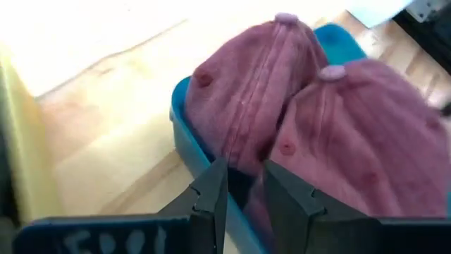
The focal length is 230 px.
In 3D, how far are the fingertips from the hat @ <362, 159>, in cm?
7.9 centimetres.
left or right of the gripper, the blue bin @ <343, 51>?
Right.
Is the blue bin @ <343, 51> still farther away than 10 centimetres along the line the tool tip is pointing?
Yes.
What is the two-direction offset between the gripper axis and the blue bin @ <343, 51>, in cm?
11.9 centimetres to the right, 5.0 centimetres up.
